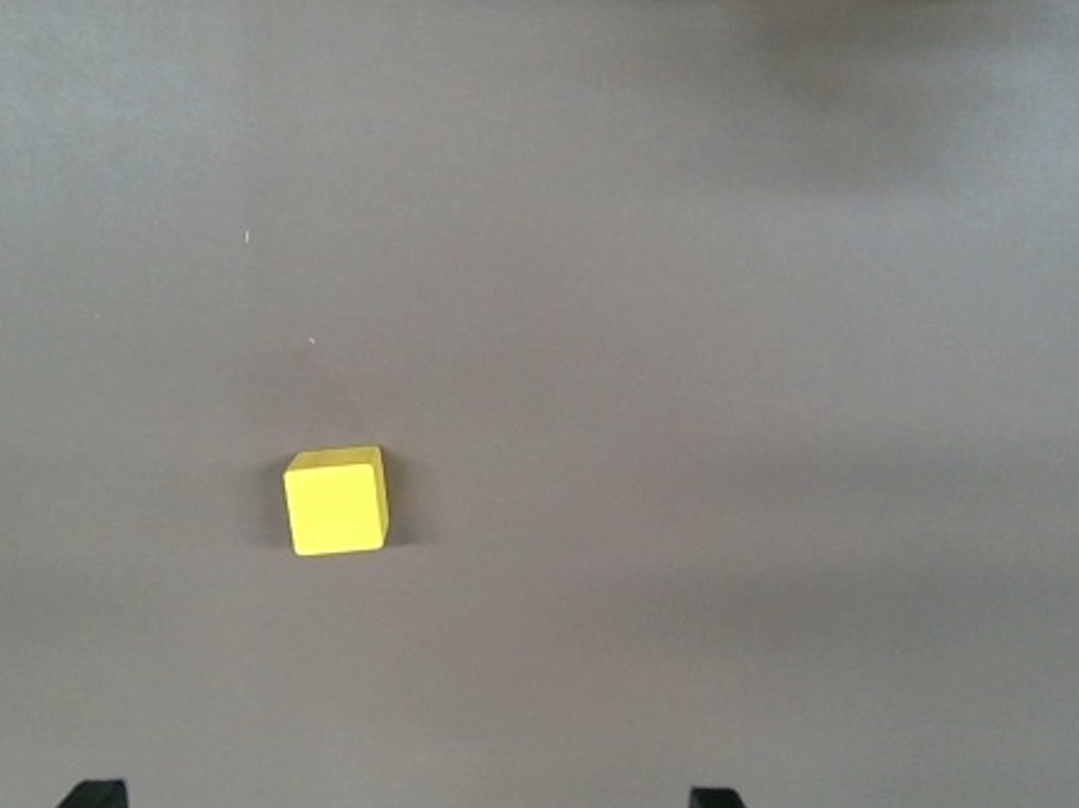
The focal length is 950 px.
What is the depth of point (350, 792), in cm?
62.5
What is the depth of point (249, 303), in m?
0.544
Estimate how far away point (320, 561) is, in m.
0.584
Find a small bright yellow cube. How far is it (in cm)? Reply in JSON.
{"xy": [335, 487], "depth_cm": 51.8}
